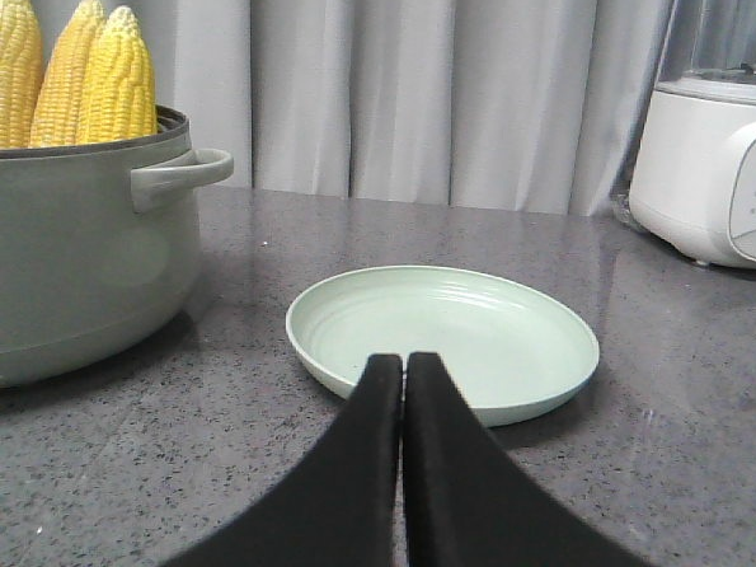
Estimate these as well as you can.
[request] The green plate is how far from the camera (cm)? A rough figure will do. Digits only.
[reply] 43
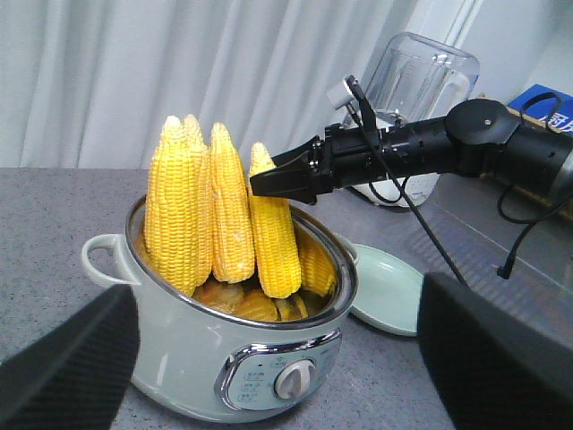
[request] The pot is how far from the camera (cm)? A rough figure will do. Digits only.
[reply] 36
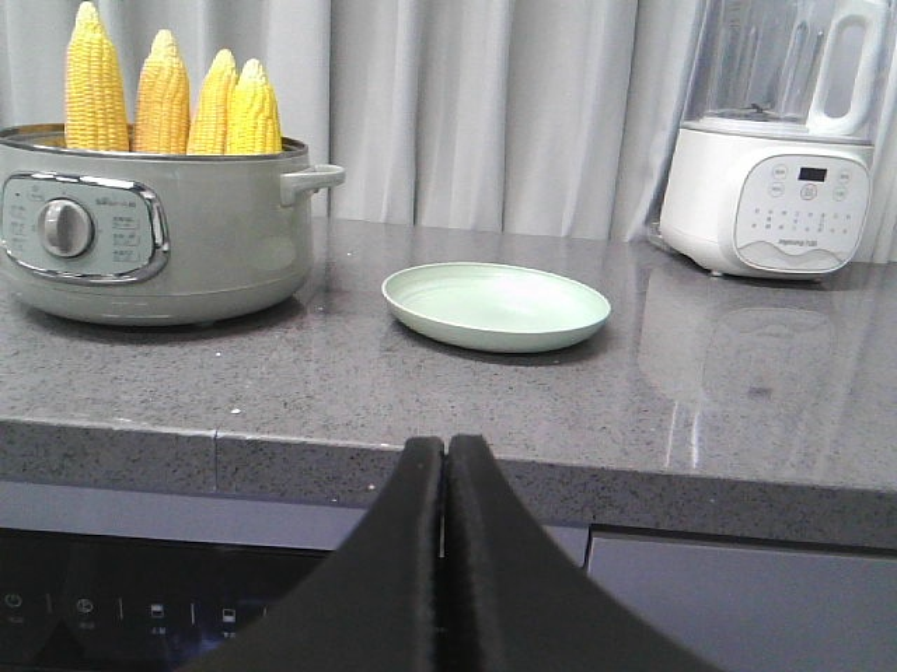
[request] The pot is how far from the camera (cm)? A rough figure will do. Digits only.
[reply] 48
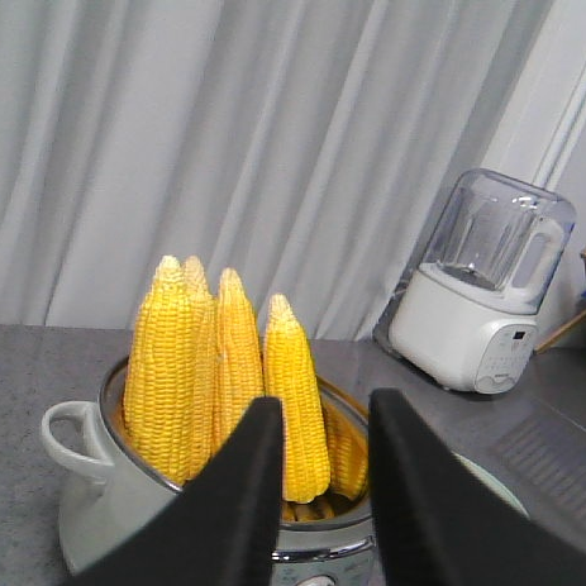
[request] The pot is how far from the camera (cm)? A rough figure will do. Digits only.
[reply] 40
